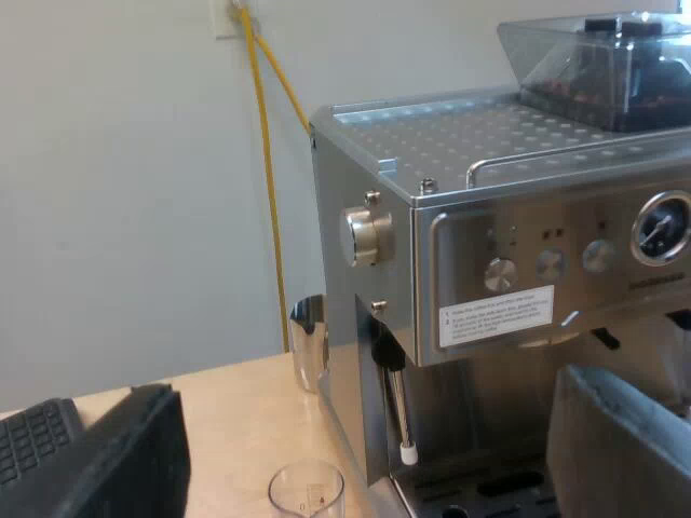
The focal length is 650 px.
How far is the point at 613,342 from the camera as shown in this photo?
1.509ft

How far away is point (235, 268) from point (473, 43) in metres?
0.621

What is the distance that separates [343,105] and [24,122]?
742 mm

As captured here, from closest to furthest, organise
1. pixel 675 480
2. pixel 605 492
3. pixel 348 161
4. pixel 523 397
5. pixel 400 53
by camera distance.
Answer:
pixel 675 480 < pixel 605 492 < pixel 348 161 < pixel 523 397 < pixel 400 53

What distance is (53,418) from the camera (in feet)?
2.300

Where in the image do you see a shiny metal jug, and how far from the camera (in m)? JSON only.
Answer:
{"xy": [308, 342], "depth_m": 0.721}

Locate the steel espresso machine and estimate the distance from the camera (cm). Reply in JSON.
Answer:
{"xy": [507, 280], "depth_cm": 35.8}

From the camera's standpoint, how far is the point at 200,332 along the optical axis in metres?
1.295

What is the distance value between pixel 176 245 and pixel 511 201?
3.175ft

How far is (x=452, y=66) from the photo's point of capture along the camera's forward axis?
124.7 cm

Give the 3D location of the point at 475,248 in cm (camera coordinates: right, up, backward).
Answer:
(6.4, 1.4, -34.4)

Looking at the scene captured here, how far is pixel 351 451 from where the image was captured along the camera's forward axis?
0.572 m

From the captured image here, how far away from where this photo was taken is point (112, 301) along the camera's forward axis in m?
1.217

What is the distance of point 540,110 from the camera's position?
51.0 centimetres

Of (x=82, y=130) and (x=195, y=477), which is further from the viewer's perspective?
(x=82, y=130)

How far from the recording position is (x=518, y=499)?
0.501 m

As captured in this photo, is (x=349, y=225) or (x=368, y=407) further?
(x=368, y=407)

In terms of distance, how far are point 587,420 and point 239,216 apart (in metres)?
1.160

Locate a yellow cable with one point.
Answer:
(268, 162)

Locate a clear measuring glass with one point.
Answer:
(306, 491)

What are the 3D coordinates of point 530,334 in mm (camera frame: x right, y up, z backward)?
(101, -34, -377)
